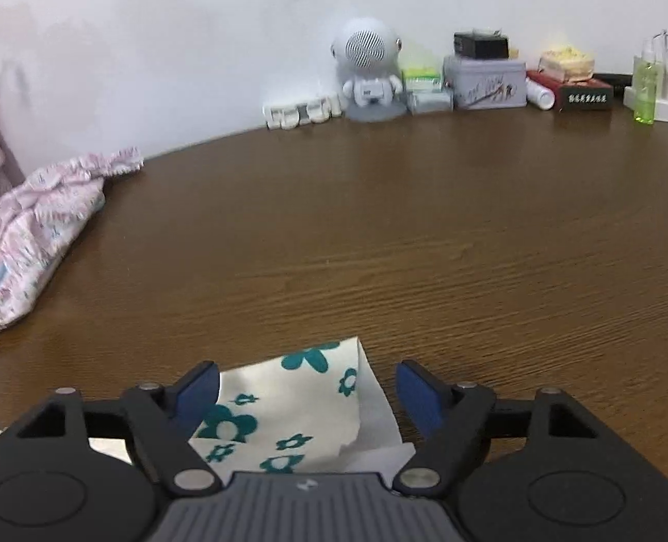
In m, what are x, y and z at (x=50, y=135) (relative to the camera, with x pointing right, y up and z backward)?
(-0.479, 0.236, -0.498)

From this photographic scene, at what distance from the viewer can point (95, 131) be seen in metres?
0.509

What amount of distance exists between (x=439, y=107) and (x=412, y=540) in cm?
49.4

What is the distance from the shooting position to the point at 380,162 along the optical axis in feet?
1.175

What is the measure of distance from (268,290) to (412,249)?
9.7 cm

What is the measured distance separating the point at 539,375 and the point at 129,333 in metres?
0.246

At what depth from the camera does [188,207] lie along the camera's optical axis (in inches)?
14.20

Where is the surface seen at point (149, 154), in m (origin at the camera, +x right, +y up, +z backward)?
(-0.292, 0.188, -0.545)

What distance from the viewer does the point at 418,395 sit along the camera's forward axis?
0.360 feet

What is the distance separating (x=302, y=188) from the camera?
0.343 m

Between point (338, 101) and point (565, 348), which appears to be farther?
point (338, 101)

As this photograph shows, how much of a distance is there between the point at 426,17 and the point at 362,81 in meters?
0.144

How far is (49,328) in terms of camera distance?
250 millimetres

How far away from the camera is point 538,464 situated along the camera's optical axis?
0.179 ft

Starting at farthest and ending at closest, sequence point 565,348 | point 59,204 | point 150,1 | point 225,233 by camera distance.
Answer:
point 150,1, point 59,204, point 225,233, point 565,348

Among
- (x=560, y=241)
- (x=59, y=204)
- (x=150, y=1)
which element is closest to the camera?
(x=560, y=241)

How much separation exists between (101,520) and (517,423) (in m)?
0.085

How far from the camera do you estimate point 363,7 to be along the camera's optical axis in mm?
431

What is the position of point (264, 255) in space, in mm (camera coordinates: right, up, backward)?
(-50, 11, -273)

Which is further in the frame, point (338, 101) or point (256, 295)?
point (338, 101)

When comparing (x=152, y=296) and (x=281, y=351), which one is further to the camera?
(x=152, y=296)

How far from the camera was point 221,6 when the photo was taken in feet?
1.370

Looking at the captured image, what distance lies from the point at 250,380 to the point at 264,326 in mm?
45
